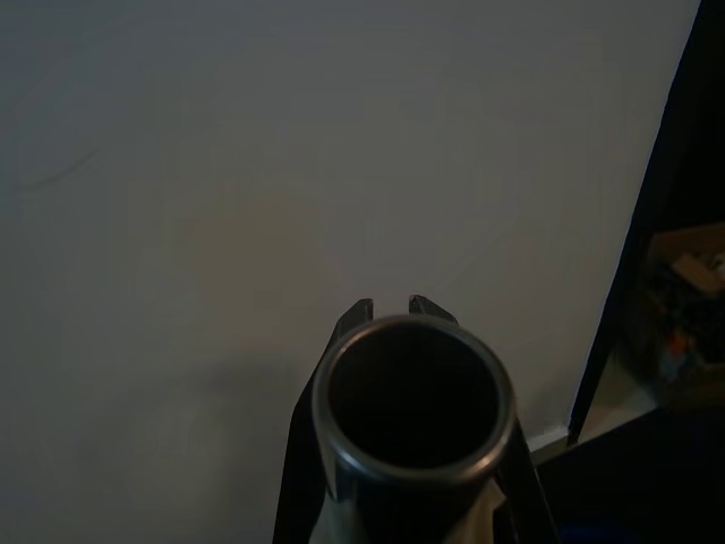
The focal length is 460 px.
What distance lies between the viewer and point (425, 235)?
1.229 ft

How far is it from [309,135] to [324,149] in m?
0.014

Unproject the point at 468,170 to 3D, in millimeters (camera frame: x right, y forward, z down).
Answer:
(81, 347, -79)

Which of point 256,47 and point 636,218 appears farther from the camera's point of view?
point 636,218

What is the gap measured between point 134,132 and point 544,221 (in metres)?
0.336

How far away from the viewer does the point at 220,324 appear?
364 mm

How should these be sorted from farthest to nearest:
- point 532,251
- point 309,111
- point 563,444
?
point 563,444 > point 532,251 > point 309,111

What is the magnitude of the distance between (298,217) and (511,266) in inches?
8.78

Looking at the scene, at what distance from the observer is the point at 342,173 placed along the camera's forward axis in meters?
0.314

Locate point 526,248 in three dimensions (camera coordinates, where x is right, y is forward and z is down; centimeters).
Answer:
(15.5, 42.7, -2.4)

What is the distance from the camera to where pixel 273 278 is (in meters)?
0.353

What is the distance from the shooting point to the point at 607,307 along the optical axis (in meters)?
0.528

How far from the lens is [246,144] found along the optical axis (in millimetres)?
280

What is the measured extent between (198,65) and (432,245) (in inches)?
8.79

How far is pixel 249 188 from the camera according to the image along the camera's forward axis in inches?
11.76

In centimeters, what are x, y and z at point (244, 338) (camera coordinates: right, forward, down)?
(-9.9, 38.1, 5.4)

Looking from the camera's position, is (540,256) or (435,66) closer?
(435,66)

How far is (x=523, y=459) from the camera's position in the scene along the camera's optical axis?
0.218 ft

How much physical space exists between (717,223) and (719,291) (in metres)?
0.126

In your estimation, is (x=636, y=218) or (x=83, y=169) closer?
(x=83, y=169)

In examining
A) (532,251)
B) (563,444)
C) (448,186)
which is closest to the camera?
(448,186)

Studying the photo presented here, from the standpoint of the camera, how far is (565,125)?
1.145 ft

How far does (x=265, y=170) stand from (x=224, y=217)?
4.3cm
